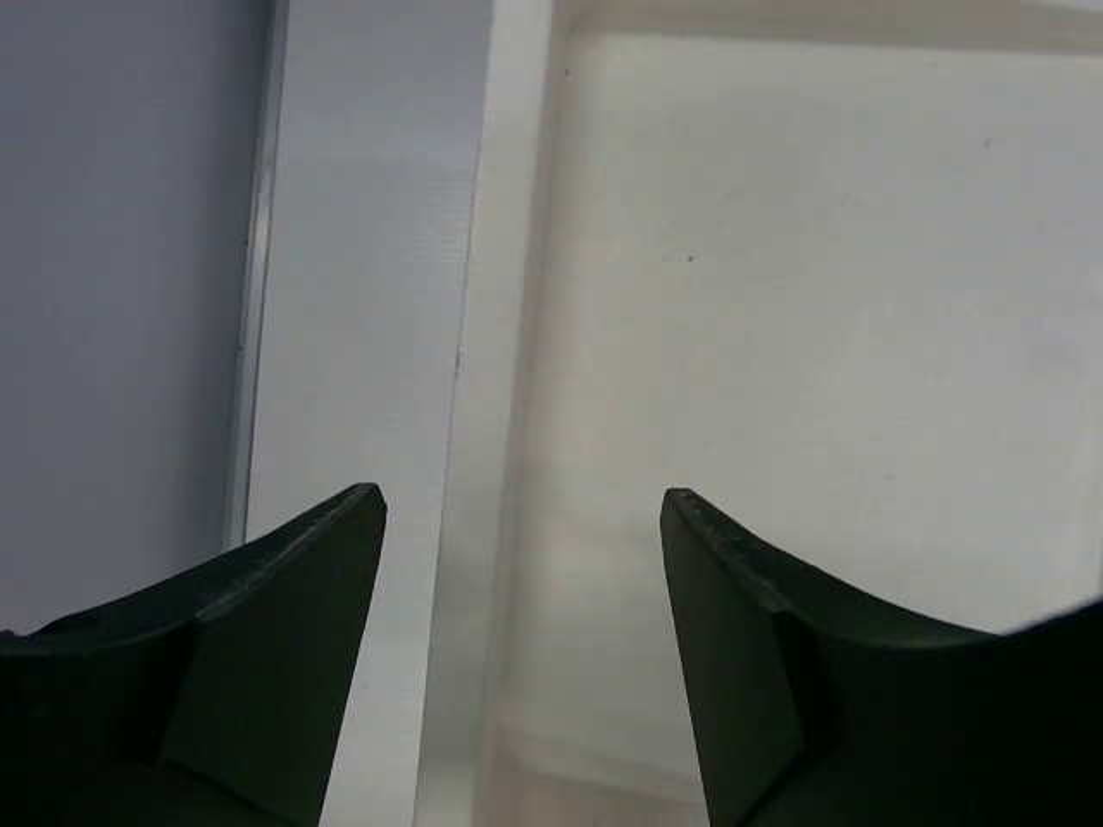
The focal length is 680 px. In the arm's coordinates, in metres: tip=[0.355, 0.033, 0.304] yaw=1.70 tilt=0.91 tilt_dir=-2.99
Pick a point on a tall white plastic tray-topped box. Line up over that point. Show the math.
Tall white plastic tray-topped box: pixel (786, 266)
Spot straight below the gripper: (528, 489)
Gap right in the picture ≈ 0.072 m
Gap up in the picture ≈ 0.062 m
Picture right, in the arm's axes = (cos(yaw), sin(yaw)) = (cos(1.70), sin(1.70)) = (-0.129, 0.992)
Picture up, in the arm's axes = (-sin(yaw), cos(yaw)) = (-0.992, -0.129)
Move = gap right · picture right + gap up · picture up = 0.072 · (-0.129, 0.992) + 0.062 · (-0.992, -0.129) = (-0.071, 0.063) m
New position = tip + move = (0.355, 0.033) + (-0.071, 0.063) = (0.284, 0.096) m
Distance to move = √((-0.071)² + 0.063²) = 0.095 m
Lined up before moving (within 0.02 m)? 0.095 ≥ 0.02, so no
